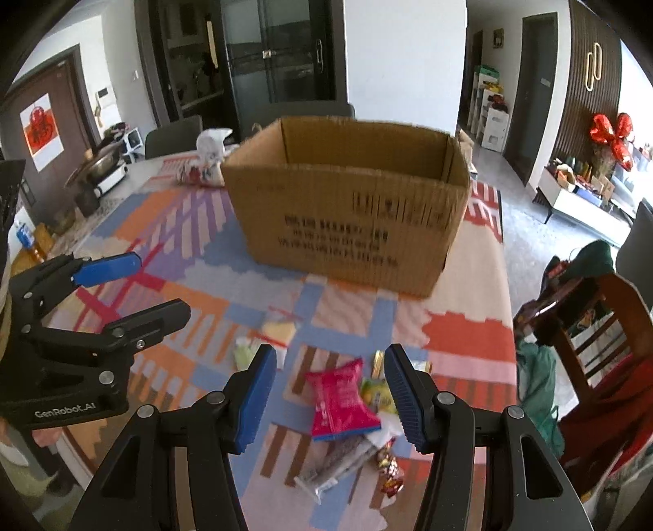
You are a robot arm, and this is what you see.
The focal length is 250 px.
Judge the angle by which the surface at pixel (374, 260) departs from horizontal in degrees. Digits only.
87
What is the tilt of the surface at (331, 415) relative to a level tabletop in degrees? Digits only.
22
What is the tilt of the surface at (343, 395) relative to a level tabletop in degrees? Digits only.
2
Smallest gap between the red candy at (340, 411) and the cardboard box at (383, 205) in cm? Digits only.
9.0
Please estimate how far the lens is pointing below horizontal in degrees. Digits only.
48
